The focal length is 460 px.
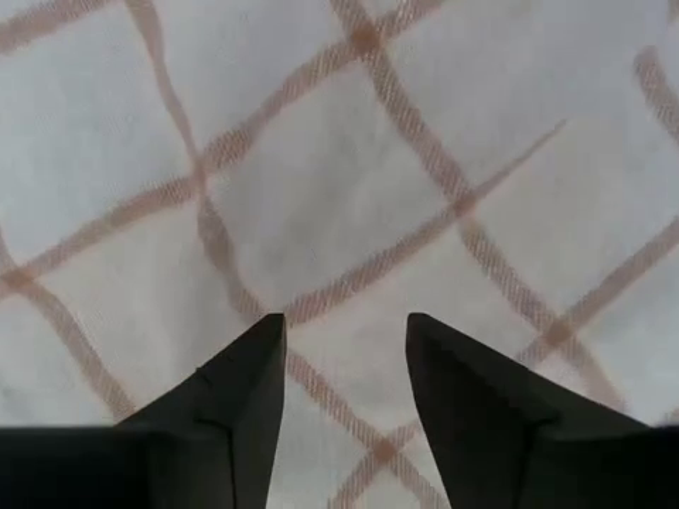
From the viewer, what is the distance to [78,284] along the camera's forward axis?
5.21 inches

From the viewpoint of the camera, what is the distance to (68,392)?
0.14 meters

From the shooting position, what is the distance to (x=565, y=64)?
0.456ft

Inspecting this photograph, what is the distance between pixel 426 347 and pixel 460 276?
5.9cm

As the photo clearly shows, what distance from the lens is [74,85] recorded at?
4.83 inches

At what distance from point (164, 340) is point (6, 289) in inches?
1.93

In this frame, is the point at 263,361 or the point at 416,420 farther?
the point at 416,420

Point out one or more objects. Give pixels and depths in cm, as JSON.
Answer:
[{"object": "cloth", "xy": [320, 185], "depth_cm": 13.6}]

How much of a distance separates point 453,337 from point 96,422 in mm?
117

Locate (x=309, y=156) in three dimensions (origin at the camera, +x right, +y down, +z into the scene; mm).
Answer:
(-9, -29, 134)

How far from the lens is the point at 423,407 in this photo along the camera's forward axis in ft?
0.32

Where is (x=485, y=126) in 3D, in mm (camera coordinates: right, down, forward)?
(43, -38, 139)

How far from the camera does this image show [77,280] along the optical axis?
0.13 metres

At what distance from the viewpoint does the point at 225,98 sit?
0.13 m

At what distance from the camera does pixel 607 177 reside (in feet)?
0.48

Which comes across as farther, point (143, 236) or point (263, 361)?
point (143, 236)
